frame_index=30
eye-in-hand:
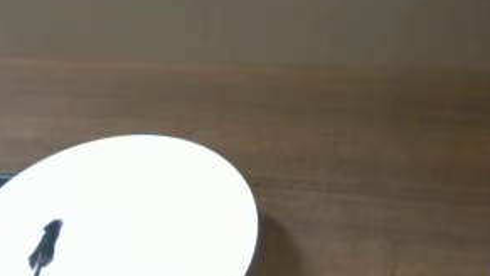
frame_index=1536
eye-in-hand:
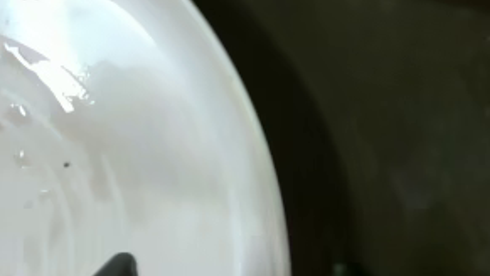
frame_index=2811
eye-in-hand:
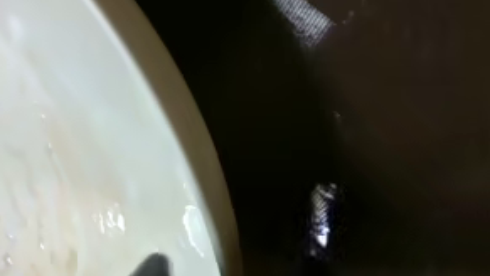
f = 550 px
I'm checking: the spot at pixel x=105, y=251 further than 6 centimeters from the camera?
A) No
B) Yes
B) Yes
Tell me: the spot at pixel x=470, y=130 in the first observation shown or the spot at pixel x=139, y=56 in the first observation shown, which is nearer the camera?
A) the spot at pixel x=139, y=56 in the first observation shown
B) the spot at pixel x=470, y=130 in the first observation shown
B) the spot at pixel x=470, y=130 in the first observation shown
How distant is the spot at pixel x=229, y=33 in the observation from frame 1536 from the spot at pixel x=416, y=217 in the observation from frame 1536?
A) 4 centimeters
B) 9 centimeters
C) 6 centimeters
C) 6 centimeters
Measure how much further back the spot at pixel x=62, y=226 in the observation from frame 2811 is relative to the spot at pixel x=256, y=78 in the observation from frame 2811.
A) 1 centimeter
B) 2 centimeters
B) 2 centimeters
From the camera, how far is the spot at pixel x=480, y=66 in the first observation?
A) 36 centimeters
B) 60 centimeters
B) 60 centimeters
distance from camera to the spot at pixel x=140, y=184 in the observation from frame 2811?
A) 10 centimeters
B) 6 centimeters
A) 10 centimeters
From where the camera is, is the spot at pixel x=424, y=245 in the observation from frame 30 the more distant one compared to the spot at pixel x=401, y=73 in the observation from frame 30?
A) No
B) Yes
A) No
